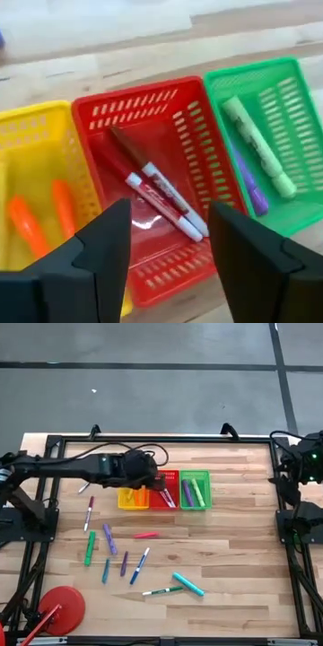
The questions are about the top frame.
[request] Q: in the end effector's frame, how should the end effector translate to align with the red basket at pixel (155, 117), in millimetres? Leave out the unit. Positive means right and up.
[reply] (-4, +2)
[request] how far are the fingertips from the green basket at pixel (281, 135), in millimetres? Leave out the unit.
[reply] 246
[request] how far forward along the approach axis is the red basket at pixel (155, 117) relative to the finger tips
Give it in millimetres. Leave out the unit.
[reply] 182
